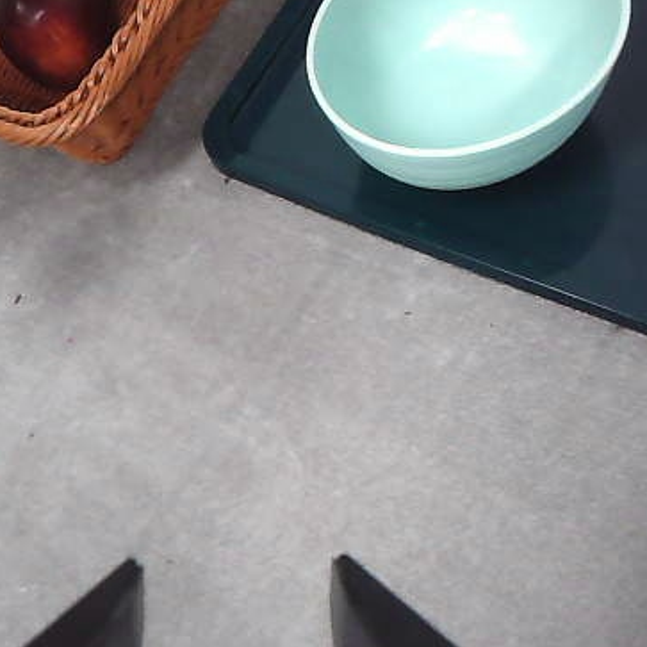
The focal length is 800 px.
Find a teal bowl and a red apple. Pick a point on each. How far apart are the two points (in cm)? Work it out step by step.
Teal bowl: pixel (455, 73), depth ≈ 36.8 cm
Red apple: pixel (50, 11), depth ≈ 40.2 cm
Gap across the image ≈ 19.7 cm
Depth gap = 40.2 − 36.8 = 3.4 cm
Distance = √(gap across the image² + depth gap²) = √(19.7² + 3.4²) = 20.0 cm
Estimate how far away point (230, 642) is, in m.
0.31
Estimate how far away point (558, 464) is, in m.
0.30
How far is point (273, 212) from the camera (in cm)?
38.2
